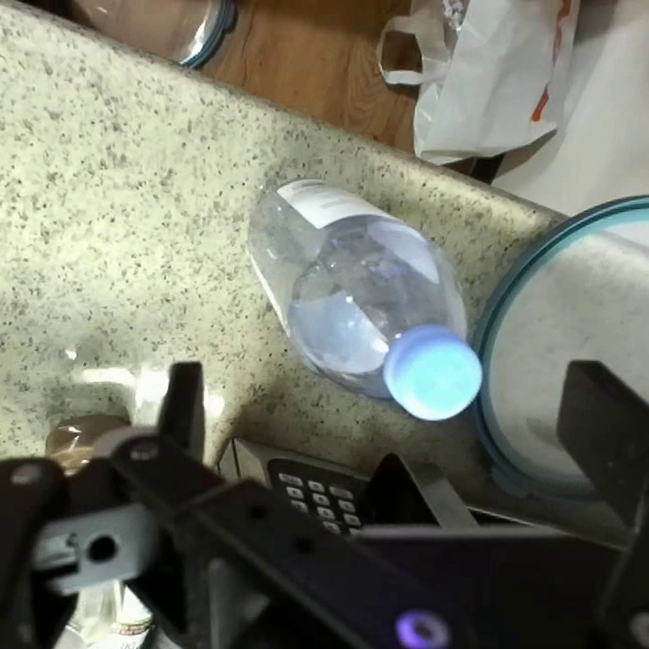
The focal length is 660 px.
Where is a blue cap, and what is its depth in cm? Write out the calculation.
Pixel: (434, 375)
Edges: (397, 338), (466, 407)
Apparent span = √((466 − 397)² + (407 − 338)²) = 98 px
True span ≈ 3.4 cm
Distance from the camera = focal length × true span / apparent span = 660 × 3.4 / 98 = 22.9 cm
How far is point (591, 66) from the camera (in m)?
1.054
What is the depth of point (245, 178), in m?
0.444
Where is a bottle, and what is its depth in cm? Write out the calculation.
Pixel: (357, 280)
Edges: (323, 374), (408, 227)
Apparent span = √((408 − 323)² + (374 − 227)²) = 170 px
True span ≈ 7.5 cm
Distance from the camera = focal length × true span / apparent span = 660 × 7.5 / 170 = 29.1 cm
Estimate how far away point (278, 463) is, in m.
0.454
